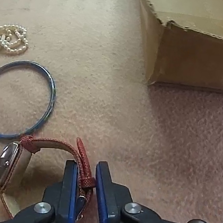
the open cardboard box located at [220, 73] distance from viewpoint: 13.0 centimetres
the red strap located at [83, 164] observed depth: 11.5 centimetres
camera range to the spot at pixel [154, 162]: 13.9 centimetres
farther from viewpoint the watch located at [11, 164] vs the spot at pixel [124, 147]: the spot at pixel [124, 147]
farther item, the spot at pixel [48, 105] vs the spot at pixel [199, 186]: the spot at pixel [48, 105]
